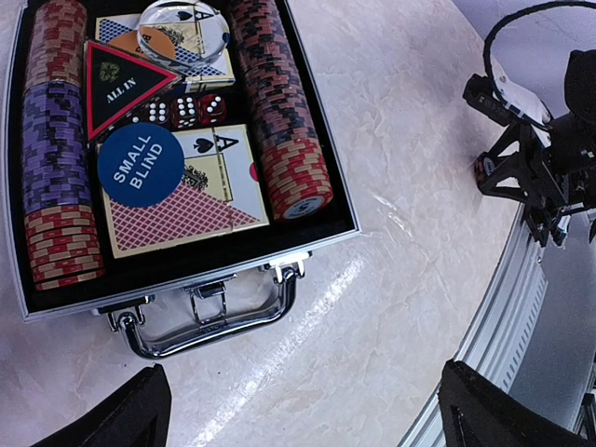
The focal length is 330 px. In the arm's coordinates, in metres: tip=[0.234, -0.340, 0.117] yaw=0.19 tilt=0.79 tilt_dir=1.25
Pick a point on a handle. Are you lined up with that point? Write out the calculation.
Handle: pixel (199, 334)
Spot straight below the gripper: (223, 342)
Gap right in the picture ≈ -0.016 m
Gap up in the picture ≈ 0.005 m
Picture right, in the arm's axes = (cos(yaw), sin(yaw)) = (cos(0.19), sin(0.19)) = (0.982, 0.189)
Picture up, in the arm's axes = (-sin(yaw), cos(yaw)) = (-0.189, 0.982)
Move = gap right · picture right + gap up · picture up = -0.016 · (0.982, 0.189) + 0.005 · (-0.189, 0.982) = (-0.017, 0.002) m
New position = tip + move = (0.234, -0.340) + (-0.017, 0.002) = (0.217, -0.338) m
Distance to move = √((-0.017)² + 0.002²) = 0.017 m
Lined up (within 0.02 m)? 0.017 < 0.02, so yes
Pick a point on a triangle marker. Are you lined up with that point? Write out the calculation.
Triangle marker: pixel (123, 79)
Spot straight below the gripper: (223, 342)
Gap right in the picture ≈ -0.074 m
Gap up in the picture ≈ 0.141 m
Picture right, in the arm's axes = (cos(yaw), sin(yaw)) = (cos(0.19), sin(0.19)) = (0.982, 0.189)
Picture up, in the arm's axes = (-sin(yaw), cos(yaw)) = (-0.189, 0.982)
Move = gap right · picture right + gap up · picture up = -0.074 · (0.982, 0.189) + 0.141 · (-0.189, 0.982) = (-0.099, 0.124) m
New position = tip + move = (0.234, -0.340) + (-0.099, 0.124) = (0.135, -0.216) m
Distance to move = √((-0.099)² + 0.124²) = 0.159 m
Lined up (within 0.02 m)? 0.159 ≥ 0.02, so no
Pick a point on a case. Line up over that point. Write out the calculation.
Case: pixel (197, 267)
Spot straight below the gripper: (223, 342)
Gap right in the picture ≈ -0.020 m
Gap up in the picture ≈ 0.044 m
Picture right, in the arm's axes = (cos(yaw), sin(yaw)) = (cos(0.19), sin(0.19)) = (0.982, 0.189)
Picture up, in the arm's axes = (-sin(yaw), cos(yaw)) = (-0.189, 0.982)
Move = gap right · picture right + gap up · picture up = -0.020 · (0.982, 0.189) + 0.044 · (-0.189, 0.982) = (-0.028, 0.039) m
New position = tip + move = (0.234, -0.340) + (-0.028, 0.039) = (0.206, -0.301) m
Distance to move = √((-0.028)² + 0.039²) = 0.048 m
Lined up before moving (within 0.02 m)? 0.048 ≥ 0.02, so no
